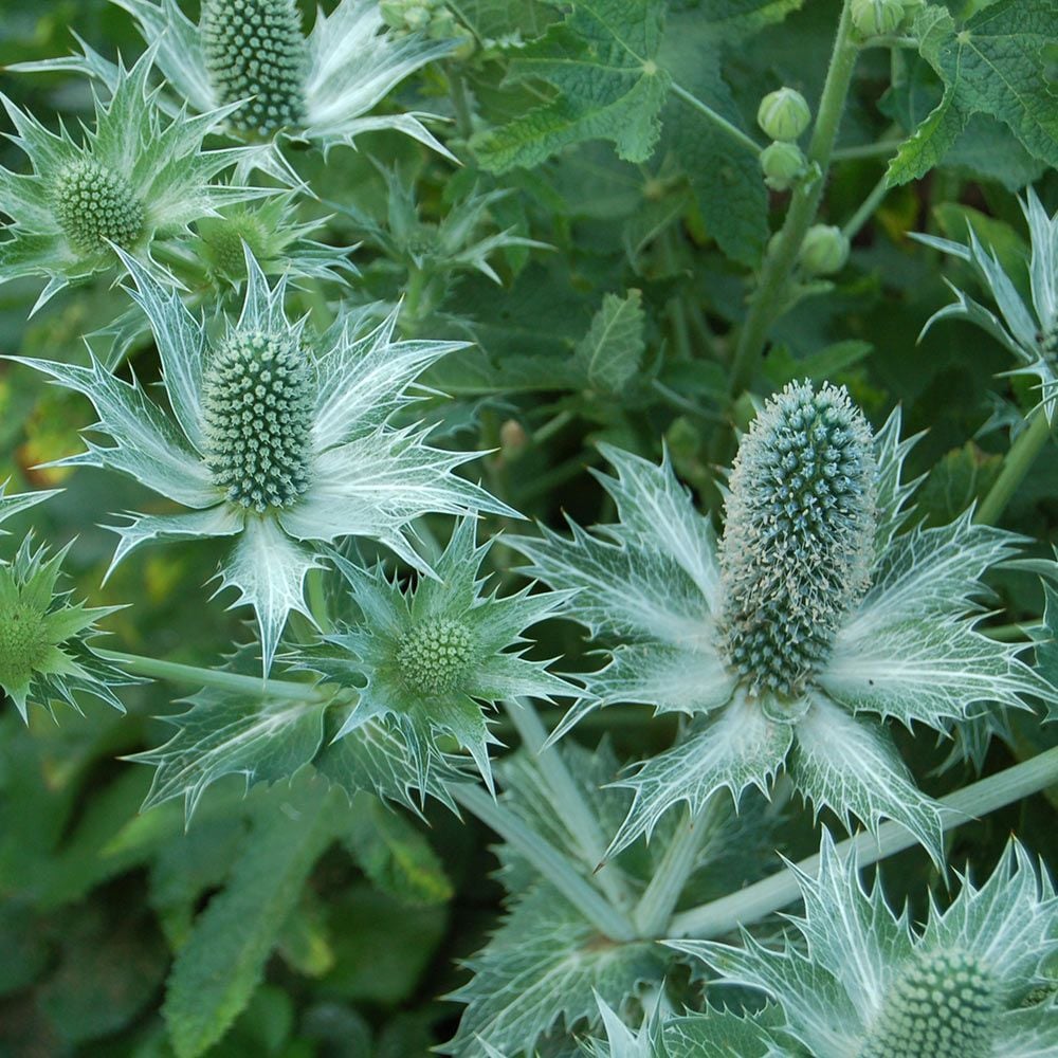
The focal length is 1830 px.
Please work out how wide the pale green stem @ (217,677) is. ~0.3 cm
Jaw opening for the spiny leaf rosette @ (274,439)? ~8.6 cm
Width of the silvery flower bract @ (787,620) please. ~9.8 cm
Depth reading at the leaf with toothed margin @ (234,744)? ~32.0 cm
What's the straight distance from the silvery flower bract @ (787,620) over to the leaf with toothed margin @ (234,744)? ~9.9 cm
